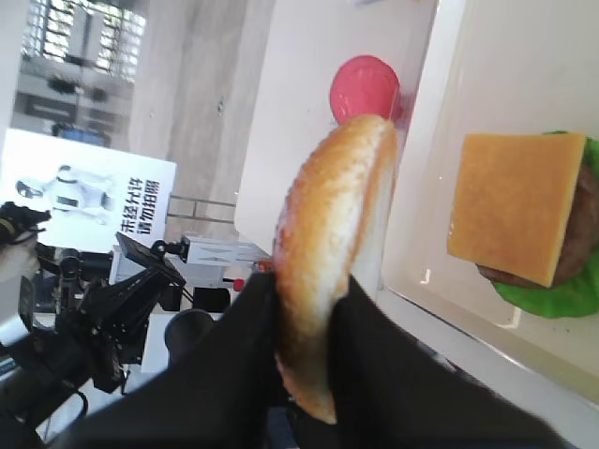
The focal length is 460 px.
Can you tell me which is farther away, the spot at 251,51 or the spot at 387,381? -> spot at 251,51
In terms of distance from the camera, does the spot at 225,82 exceed the spot at 347,231? -> Yes.
Tell me how far it is between the spot at 397,83 and the spot at 208,172. [m] Just the number. -> 3.97
Depth to the spot at 177,228, please. [m] Just the number. -> 3.15
Is the spot at 208,172 set back farther from the camera than the spot at 397,83? -> Yes.
If you stretched a string from the spot at 347,231 straight to the spot at 251,51, how long would it be? [m] Just the number. -> 4.29
Checking: how far is the spot at 225,82 from the spot at 177,228? [m] Just the number. -> 1.65
